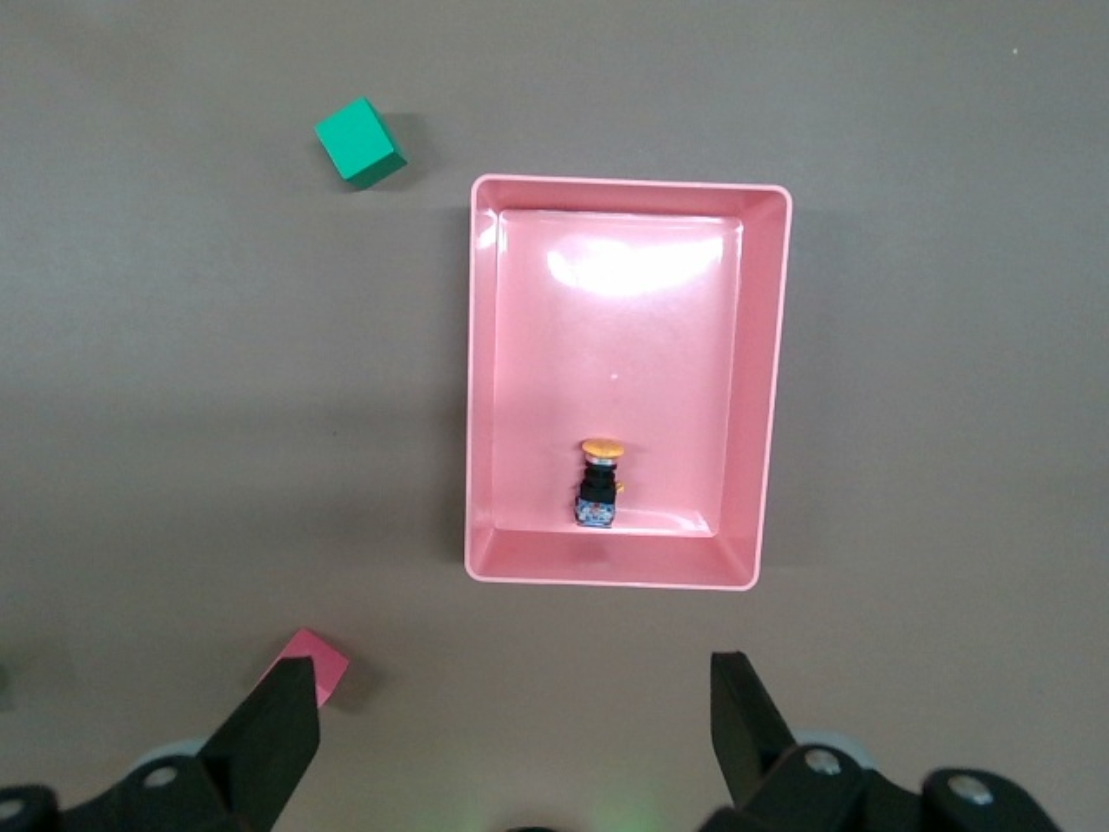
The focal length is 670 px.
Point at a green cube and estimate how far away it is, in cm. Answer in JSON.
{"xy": [364, 151], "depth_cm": 54.3}
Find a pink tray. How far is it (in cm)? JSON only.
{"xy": [626, 299], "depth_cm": 60.9}
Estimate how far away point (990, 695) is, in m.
0.672
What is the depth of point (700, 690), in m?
0.676
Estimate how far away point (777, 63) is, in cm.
57.1
